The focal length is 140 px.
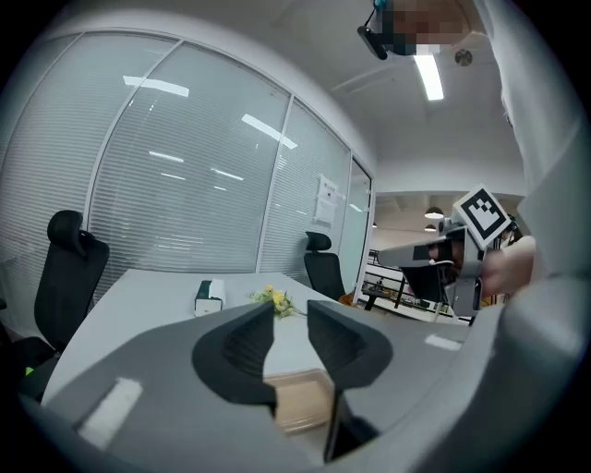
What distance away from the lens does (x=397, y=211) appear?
4364 millimetres

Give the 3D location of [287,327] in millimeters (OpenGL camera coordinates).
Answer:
(-18, -320, -426)

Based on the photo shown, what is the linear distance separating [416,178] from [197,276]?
329.3cm

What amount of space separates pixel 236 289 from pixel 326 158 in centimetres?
152.0

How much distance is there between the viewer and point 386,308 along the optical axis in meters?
1.783

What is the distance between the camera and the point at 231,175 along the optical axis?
0.809 metres

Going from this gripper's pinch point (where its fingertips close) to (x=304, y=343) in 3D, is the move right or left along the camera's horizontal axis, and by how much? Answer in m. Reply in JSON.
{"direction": "right", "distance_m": 0.027}

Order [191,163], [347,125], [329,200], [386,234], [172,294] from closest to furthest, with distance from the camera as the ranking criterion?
[172,294] < [191,163] < [329,200] < [347,125] < [386,234]

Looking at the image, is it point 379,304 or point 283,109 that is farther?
point 379,304

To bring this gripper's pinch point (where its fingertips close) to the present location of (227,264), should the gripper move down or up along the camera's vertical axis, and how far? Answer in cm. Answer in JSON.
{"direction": "down", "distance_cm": 14.5}

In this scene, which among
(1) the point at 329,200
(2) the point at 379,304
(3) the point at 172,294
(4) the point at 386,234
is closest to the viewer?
(3) the point at 172,294

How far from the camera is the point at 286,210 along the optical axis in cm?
113.0

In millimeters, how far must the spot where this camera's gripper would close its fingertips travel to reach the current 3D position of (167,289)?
684

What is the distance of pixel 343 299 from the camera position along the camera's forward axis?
1.074m

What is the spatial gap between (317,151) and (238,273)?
1366mm

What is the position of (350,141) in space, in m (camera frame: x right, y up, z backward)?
(0.863, 1.389, -1.769)

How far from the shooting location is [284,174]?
3.554ft

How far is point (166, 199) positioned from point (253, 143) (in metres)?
0.672

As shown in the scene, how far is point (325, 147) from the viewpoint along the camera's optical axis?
1401 millimetres

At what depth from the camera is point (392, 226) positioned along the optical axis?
443.0cm

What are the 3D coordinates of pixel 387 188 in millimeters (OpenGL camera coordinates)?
(1847, 891, -2341)

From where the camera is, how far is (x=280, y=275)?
40.92 inches

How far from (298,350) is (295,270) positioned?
934 millimetres

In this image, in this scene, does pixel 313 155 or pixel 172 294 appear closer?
pixel 172 294

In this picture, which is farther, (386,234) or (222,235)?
(386,234)

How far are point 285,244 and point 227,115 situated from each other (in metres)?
1.059

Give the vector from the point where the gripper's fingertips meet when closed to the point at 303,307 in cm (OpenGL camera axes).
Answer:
(4.0, -27.9, -48.1)
